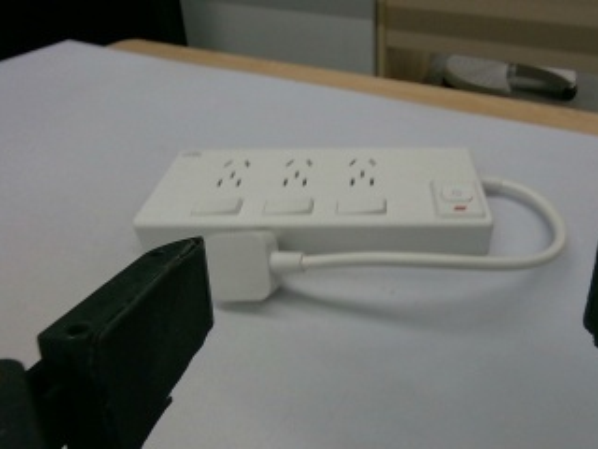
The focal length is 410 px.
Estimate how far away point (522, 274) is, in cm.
23.2
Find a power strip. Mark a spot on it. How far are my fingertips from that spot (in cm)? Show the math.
Where the fingertips would meet: at (393, 248), depth ≈ 11.2 cm
Power strip: at (357, 199), depth ≈ 25.0 cm
Forward = object depth - fingertip depth = 25.0 - 11.2 = 13.8 cm
Right of the fingertips ≈ -1.1 cm
Down from the fingertips ≈ -2.2 cm
Straight-line distance = sqrt(forward^2 + right^2 + down^2) = sqrt(13.8^2 + (-1.1)^2 + (-2.2)^2) = 14.0 cm
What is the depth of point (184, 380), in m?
0.186
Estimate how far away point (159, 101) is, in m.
0.428
